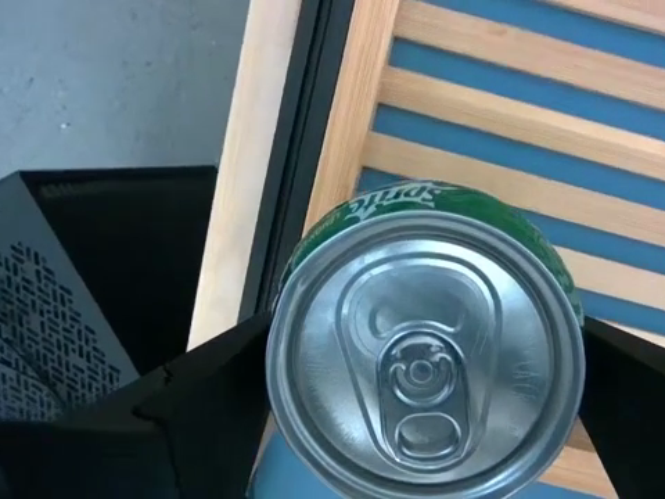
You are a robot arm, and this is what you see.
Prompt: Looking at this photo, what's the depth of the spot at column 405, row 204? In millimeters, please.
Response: about 78 millimeters

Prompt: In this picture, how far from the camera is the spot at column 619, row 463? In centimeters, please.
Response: about 7.6 centimeters

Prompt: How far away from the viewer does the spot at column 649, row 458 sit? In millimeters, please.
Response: about 69 millimeters

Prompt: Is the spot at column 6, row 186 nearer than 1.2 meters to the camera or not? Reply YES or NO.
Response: YES

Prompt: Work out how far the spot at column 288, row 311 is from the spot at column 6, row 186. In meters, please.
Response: about 0.549 meters

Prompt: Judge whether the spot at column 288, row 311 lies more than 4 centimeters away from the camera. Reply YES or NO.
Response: YES

